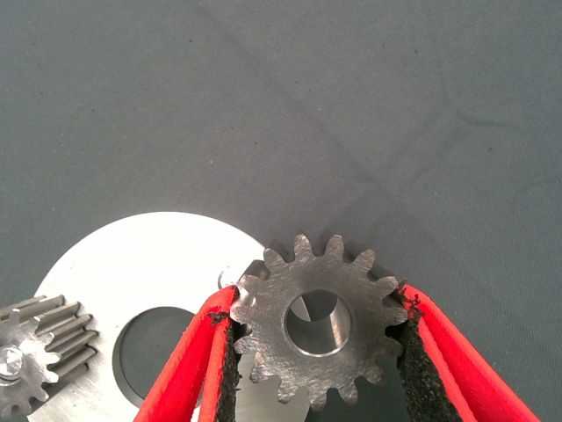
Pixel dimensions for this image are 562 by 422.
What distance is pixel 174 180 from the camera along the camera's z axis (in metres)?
0.170

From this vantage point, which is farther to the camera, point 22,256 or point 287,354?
point 22,256

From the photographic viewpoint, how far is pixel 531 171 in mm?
169

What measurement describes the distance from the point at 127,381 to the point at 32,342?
51 millimetres

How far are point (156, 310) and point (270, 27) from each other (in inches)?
6.09

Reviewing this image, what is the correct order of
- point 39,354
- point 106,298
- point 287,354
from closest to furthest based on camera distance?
1. point 287,354
2. point 39,354
3. point 106,298

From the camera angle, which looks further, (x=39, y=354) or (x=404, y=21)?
(x=404, y=21)

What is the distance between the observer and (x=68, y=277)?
162mm

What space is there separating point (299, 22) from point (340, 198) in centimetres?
9.4

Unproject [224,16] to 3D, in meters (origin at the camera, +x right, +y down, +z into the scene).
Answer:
(-0.032, -0.099, 0.174)

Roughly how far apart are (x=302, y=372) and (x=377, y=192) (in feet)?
0.372

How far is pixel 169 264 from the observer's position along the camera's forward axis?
162mm

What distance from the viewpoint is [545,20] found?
0.564 ft

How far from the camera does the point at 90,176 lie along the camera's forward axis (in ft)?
0.559

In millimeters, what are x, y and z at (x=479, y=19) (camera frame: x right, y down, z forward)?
(100, -96, 173)

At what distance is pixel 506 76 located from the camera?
0.171 m

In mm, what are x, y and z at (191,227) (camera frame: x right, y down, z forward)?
(-46, 10, 164)

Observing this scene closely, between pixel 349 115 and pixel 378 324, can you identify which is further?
pixel 349 115

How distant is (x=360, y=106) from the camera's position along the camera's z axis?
172 mm

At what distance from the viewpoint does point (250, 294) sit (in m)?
0.077

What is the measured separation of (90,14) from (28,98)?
5.4 centimetres

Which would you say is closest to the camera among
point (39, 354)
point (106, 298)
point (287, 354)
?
point (287, 354)
